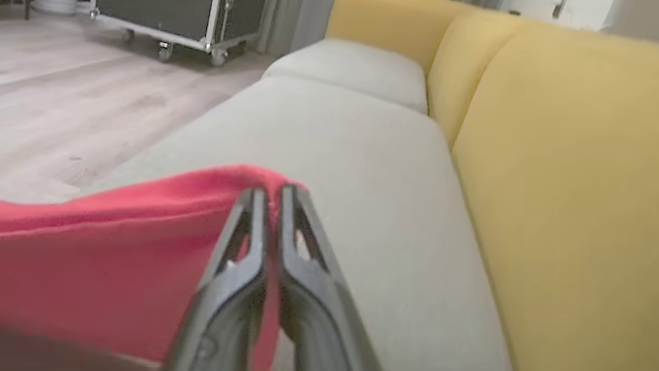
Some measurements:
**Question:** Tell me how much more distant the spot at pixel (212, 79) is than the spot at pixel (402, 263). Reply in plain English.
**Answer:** The offset in depth of the spot at pixel (212, 79) relative to the spot at pixel (402, 263) is 184.4 cm.

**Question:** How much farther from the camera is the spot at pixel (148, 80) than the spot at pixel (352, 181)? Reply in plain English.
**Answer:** Along the optical axis, the spot at pixel (148, 80) is offset behind the spot at pixel (352, 181) by 137.1 cm.

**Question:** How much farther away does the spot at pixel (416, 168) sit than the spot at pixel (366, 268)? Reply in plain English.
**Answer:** How much farther the spot at pixel (416, 168) is than the spot at pixel (366, 268) from the camera: 35.5 cm.

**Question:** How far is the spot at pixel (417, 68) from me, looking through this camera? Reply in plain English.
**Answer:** The photo places the spot at pixel (417, 68) at a depth of 223.7 cm.

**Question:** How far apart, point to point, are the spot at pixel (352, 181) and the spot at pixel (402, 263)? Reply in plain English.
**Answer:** From the spot at pixel (352, 181) to the spot at pixel (402, 263) it is 19.7 cm.

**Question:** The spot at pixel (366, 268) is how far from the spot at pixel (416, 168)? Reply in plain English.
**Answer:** Measured in 3D, the distance from the spot at pixel (416, 168) to the spot at pixel (366, 268) is 39.5 cm.

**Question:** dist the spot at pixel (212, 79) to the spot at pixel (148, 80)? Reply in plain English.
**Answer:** Going straight from the spot at pixel (212, 79) to the spot at pixel (148, 80) covers 39.0 cm.

